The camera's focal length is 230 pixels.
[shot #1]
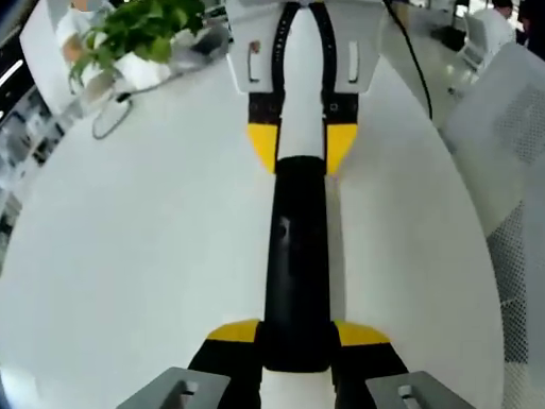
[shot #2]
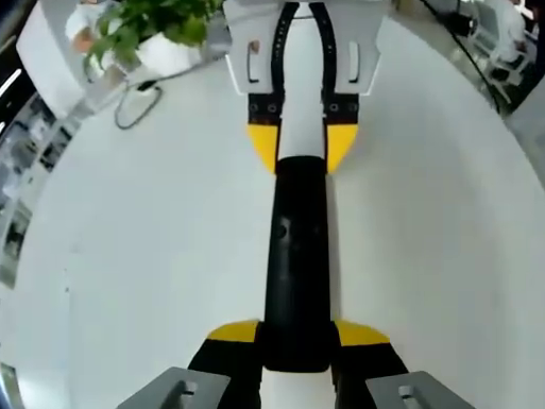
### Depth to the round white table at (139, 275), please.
approx. 181 millimetres

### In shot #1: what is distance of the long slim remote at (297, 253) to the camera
approx. 129 millimetres

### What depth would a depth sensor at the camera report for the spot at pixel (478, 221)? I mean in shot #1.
approx. 133 millimetres

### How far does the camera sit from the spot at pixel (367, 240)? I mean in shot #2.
approx. 145 millimetres

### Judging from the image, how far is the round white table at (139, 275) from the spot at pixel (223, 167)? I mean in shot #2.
approx. 136 millimetres

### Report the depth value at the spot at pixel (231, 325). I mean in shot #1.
approx. 91 millimetres

